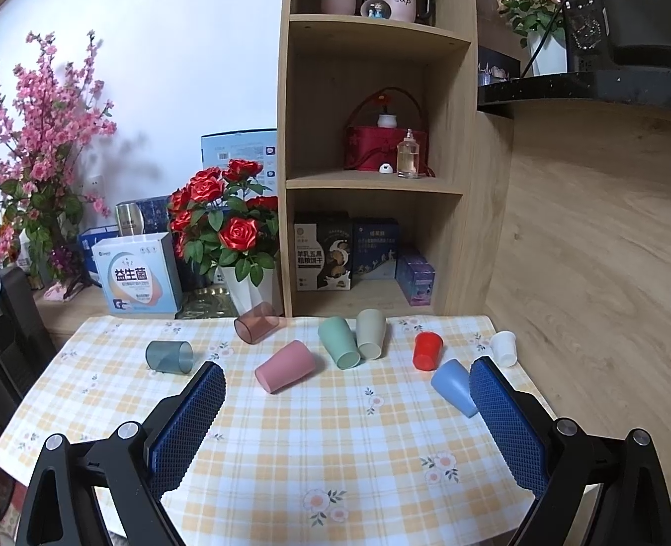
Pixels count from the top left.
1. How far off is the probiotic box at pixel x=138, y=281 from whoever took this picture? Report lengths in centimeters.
79.1 cm
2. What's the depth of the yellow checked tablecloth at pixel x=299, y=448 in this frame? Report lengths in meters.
0.440 m
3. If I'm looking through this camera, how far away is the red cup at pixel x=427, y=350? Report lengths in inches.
24.0 in
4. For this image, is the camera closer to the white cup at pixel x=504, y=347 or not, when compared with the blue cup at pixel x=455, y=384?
no
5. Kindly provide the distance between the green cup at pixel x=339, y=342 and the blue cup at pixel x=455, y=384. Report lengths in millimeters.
247 mm
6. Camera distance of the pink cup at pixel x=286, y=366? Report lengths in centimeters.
55.4 cm
